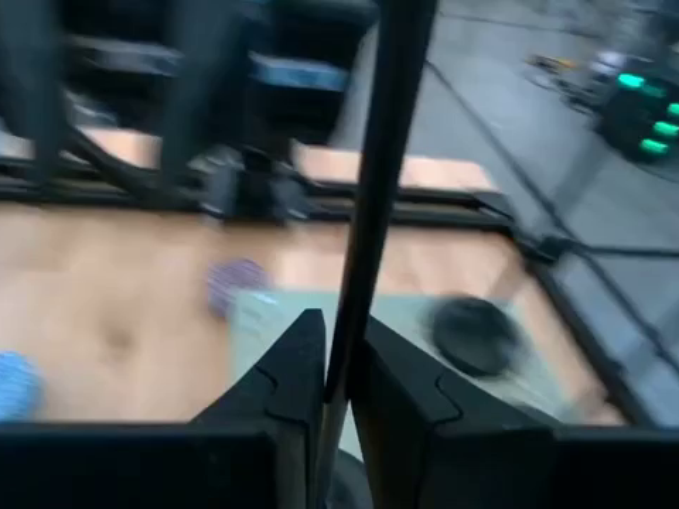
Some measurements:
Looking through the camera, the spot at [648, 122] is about 2.90 m away.
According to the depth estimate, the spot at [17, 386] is 0.32 m from the camera.
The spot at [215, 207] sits 0.55 m from the camera.
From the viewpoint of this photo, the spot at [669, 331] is 1.93 m away.
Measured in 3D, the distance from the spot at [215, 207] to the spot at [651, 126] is 3.16 m.
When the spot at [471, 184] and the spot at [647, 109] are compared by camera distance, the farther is the spot at [647, 109].
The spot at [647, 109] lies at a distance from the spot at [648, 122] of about 0.08 m.
